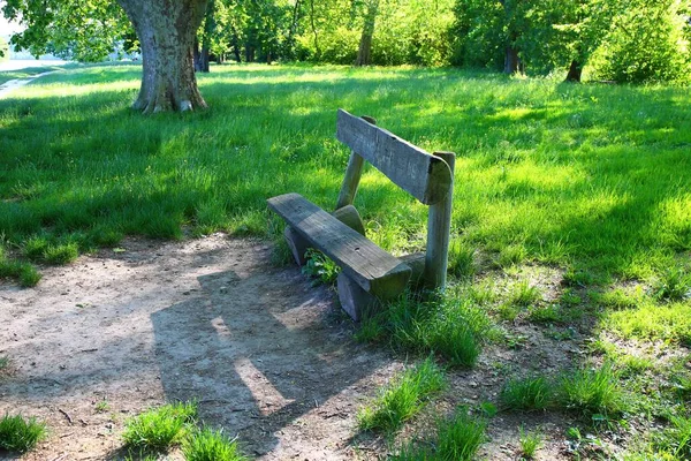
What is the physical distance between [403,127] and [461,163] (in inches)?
93.4

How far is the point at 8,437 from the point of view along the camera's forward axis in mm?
2879

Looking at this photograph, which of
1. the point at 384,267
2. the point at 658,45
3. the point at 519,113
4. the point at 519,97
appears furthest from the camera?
the point at 658,45

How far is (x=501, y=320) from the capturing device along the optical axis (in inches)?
159

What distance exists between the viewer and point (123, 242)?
19.6 feet

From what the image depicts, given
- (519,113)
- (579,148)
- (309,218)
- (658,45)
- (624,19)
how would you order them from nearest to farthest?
(309,218) < (579,148) < (519,113) < (624,19) < (658,45)

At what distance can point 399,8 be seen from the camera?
36438mm

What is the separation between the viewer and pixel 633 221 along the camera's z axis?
5.37 m

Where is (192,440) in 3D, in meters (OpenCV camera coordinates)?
(-0.70, 0.97, 2.85)

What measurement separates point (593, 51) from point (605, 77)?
8014 millimetres

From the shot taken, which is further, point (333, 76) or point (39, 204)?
point (333, 76)

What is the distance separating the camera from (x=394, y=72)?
91.4 ft

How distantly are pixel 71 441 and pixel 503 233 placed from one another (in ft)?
12.4

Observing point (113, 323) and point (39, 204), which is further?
point (39, 204)

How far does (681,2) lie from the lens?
15086mm

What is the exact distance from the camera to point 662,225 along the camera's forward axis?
17.2 feet

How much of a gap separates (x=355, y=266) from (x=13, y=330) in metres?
2.37

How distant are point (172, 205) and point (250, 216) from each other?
0.91 m

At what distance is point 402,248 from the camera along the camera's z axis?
5305mm

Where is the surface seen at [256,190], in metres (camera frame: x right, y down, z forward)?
(-0.99, -0.44, 6.83)

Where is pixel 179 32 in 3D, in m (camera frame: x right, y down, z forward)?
(-3.19, -3.79, 11.85)

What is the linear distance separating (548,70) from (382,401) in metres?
25.1

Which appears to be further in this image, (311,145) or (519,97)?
(519,97)
